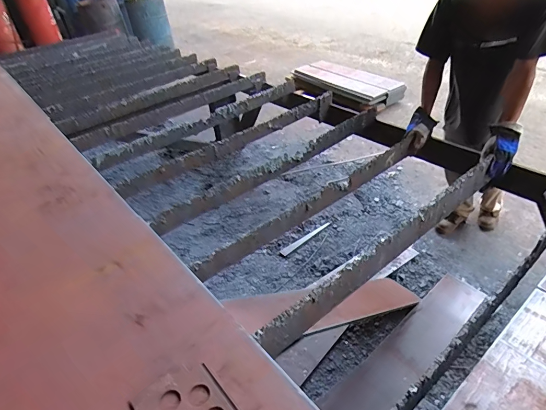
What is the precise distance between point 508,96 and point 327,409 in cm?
140.6

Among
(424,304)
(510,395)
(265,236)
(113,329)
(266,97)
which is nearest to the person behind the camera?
(510,395)

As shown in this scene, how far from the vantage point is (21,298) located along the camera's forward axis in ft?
3.433

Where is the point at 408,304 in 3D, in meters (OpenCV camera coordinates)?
(0.632, 0.460, 1.686)

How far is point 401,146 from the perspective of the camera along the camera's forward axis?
60.47 inches

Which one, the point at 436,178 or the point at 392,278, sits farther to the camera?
the point at 436,178

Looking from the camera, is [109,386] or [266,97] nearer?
[109,386]

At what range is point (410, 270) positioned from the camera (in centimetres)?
187.9

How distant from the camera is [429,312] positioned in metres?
1.627

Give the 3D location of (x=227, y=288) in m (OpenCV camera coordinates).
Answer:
(-0.239, 0.442, 1.950)

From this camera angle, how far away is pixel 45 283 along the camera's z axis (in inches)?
41.90

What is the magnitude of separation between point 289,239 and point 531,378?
1.579 meters

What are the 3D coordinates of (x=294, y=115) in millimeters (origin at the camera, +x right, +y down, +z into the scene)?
(117, -471, 1923)

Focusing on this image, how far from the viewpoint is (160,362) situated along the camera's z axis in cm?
81.4

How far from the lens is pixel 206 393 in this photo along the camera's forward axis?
74.9 cm

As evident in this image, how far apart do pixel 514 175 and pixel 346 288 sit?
0.933 m

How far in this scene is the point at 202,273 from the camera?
112.8 centimetres

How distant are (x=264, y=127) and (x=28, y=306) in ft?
3.967

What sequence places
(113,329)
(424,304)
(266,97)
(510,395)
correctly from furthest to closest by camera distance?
(266,97)
(424,304)
(113,329)
(510,395)

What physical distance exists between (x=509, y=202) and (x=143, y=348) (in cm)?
241.7

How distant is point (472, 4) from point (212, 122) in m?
1.243

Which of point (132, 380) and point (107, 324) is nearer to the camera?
point (132, 380)

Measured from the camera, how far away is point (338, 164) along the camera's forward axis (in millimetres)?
2707
